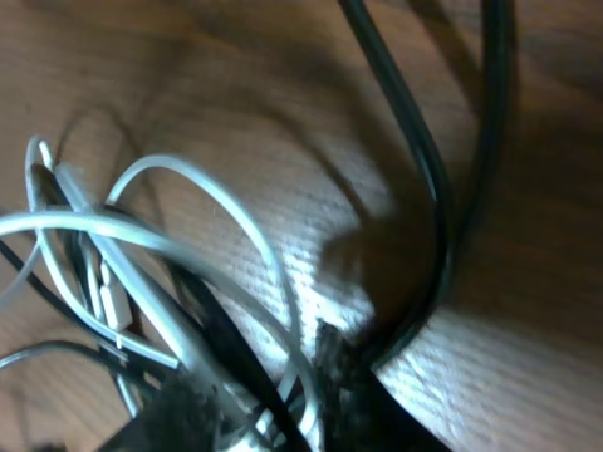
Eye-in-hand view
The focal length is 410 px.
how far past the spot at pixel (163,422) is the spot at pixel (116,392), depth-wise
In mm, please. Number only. 104
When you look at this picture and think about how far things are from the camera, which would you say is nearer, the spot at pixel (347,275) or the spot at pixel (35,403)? spot at pixel (347,275)
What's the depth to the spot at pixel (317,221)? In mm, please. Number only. 112
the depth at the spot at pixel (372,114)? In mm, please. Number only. 100
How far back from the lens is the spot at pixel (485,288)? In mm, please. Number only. 98
